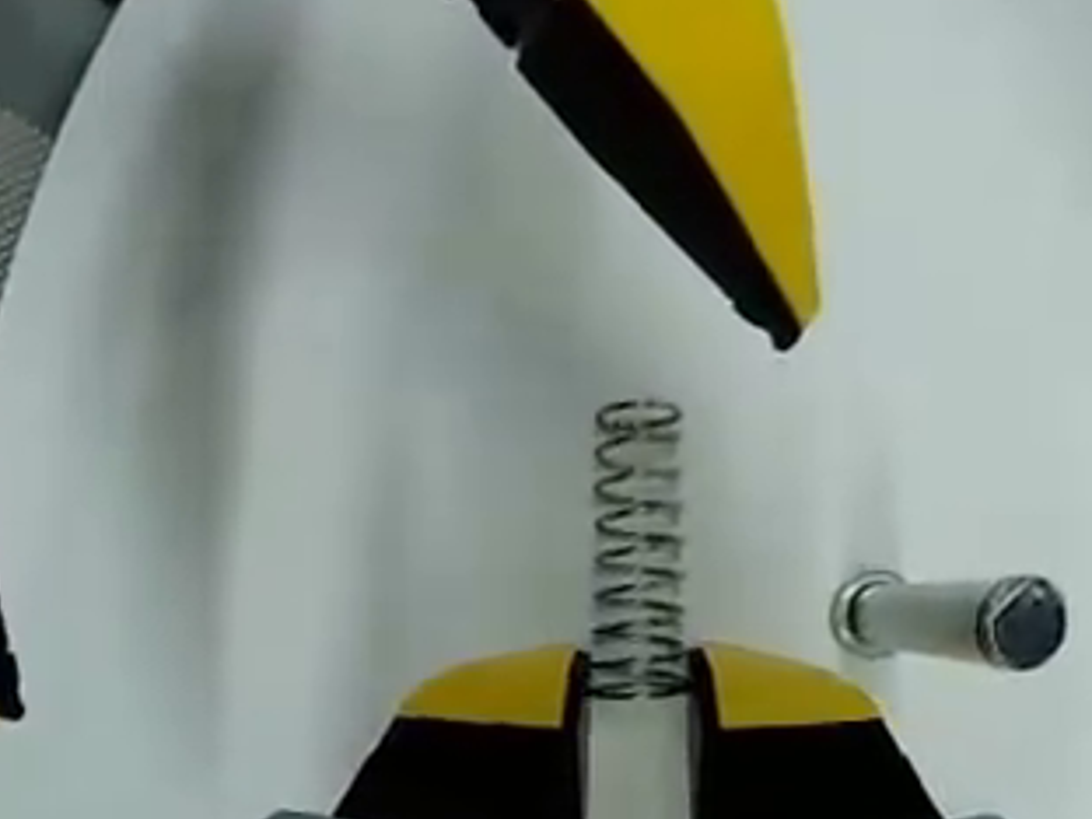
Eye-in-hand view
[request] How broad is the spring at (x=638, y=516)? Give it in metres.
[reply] 0.016 metres.
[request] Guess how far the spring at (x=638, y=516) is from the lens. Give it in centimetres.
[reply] 12.7 centimetres.
